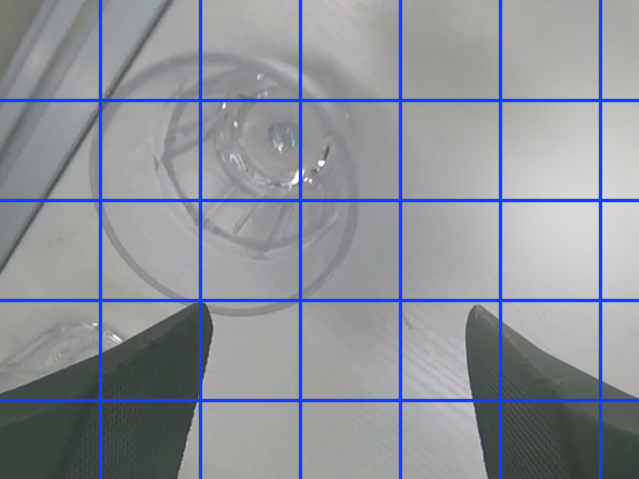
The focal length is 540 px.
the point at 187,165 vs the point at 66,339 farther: point at 66,339
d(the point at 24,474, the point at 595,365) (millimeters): 270
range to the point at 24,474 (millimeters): 70
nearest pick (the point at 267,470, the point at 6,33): point at 6,33
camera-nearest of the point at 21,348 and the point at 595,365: point at 595,365
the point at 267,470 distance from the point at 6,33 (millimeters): 271
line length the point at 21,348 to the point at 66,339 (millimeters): 34
